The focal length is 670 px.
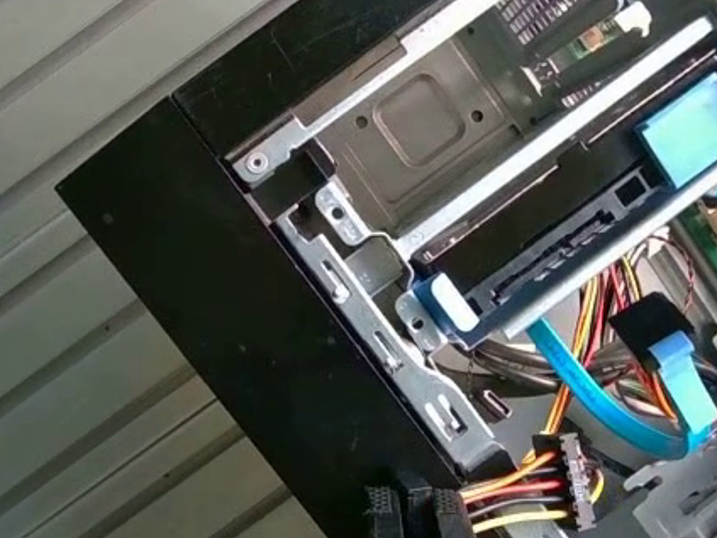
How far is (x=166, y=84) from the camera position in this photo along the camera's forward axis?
12.85 inches

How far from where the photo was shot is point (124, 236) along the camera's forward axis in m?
0.16

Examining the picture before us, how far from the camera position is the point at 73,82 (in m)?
0.33

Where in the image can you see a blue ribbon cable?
(617, 421)

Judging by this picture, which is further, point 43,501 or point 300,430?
point 43,501

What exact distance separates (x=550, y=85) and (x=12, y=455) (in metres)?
0.32

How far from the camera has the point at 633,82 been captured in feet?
0.59

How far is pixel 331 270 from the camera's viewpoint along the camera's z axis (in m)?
0.17

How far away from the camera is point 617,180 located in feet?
0.60

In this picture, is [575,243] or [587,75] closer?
[575,243]

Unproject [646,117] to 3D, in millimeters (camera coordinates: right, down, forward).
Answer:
(79, -41, 180)

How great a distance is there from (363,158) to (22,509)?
0.25 m

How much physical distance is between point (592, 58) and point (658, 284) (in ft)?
0.44

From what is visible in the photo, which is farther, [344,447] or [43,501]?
[43,501]

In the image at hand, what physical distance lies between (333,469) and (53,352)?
0.22 meters

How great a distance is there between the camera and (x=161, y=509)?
0.34 meters

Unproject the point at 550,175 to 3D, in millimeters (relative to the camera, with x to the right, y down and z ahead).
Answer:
(53, -26, 182)

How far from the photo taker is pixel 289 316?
0.16 m

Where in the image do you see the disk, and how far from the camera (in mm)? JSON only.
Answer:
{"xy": [578, 224], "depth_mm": 184}
